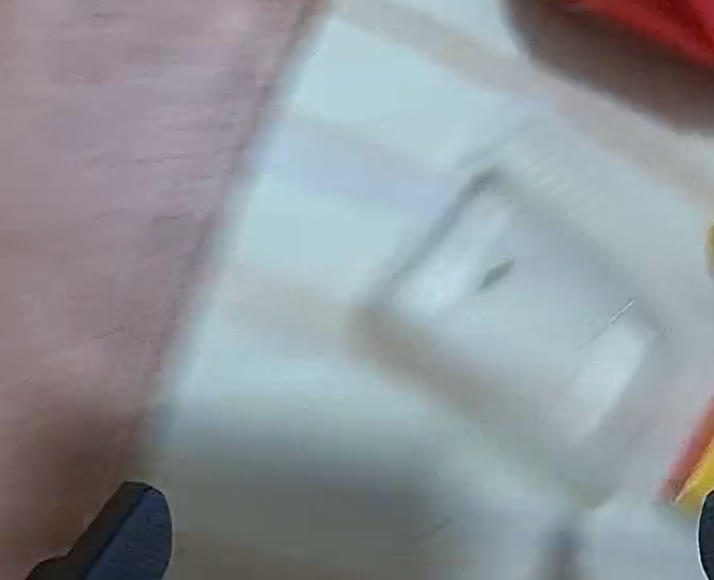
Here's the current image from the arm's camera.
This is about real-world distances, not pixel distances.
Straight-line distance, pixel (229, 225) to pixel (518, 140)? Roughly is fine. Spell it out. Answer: eight centimetres
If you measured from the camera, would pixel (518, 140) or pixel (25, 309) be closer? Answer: pixel (25, 309)
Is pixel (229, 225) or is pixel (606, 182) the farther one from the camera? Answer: pixel (606, 182)
